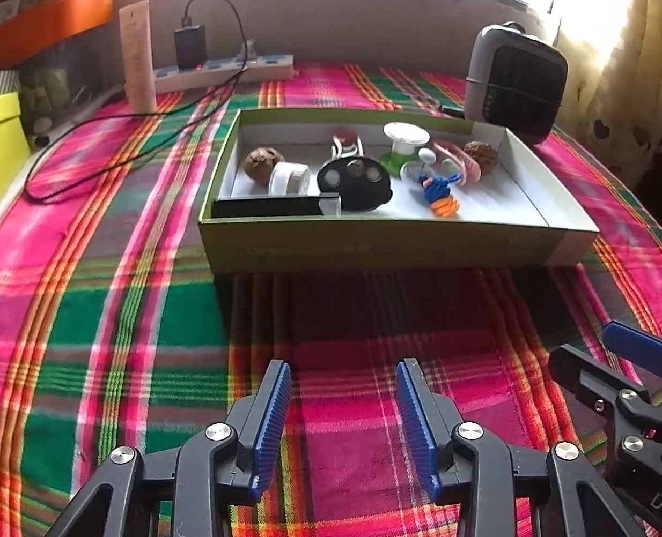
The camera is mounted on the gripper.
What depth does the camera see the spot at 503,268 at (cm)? 18.4 centimetres.
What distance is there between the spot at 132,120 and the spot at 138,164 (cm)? 13.4 centimetres.
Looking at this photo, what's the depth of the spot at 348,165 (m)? 0.199 metres.
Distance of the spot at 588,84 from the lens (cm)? 52.0 centimetres.
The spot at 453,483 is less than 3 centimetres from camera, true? Nope.
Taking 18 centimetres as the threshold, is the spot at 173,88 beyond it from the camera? Yep.
